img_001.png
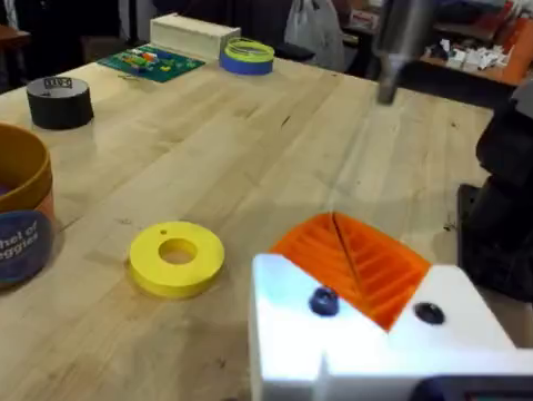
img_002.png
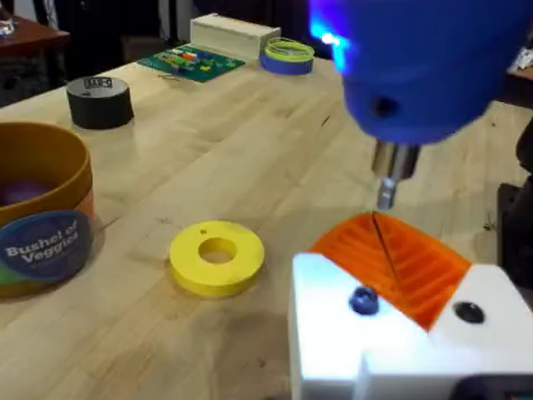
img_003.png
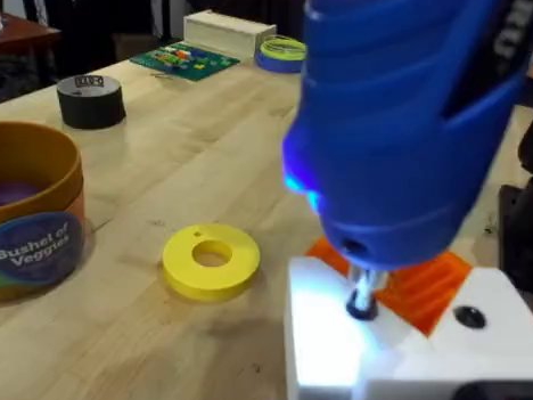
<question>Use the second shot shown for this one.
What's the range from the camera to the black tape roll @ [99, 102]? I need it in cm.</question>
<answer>57.6 centimetres</answer>
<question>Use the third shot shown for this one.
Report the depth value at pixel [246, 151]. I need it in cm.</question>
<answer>58.4 centimetres</answer>
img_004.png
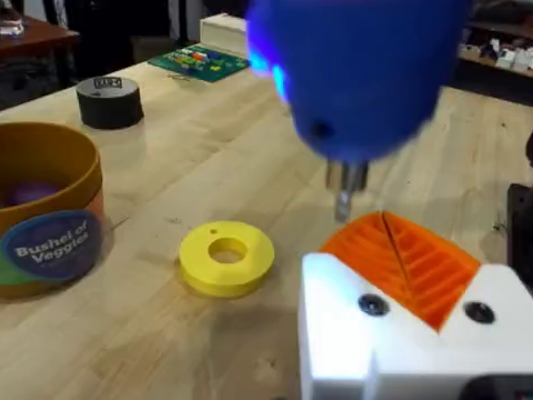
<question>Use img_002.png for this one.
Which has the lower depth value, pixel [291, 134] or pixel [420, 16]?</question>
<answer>Pixel [420, 16]</answer>
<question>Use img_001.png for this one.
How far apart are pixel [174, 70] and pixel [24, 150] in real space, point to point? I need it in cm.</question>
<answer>51.4 centimetres</answer>
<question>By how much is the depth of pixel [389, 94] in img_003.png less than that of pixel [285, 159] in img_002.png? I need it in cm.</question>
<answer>47.9 centimetres</answer>
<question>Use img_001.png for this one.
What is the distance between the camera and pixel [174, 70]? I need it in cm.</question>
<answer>82.8 centimetres</answer>
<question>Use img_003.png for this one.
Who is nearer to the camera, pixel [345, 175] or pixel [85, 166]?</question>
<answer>Pixel [345, 175]</answer>
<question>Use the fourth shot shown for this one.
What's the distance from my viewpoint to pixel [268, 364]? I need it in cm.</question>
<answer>30.9 centimetres</answer>
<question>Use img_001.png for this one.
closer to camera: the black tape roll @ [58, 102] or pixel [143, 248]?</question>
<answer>Pixel [143, 248]</answer>
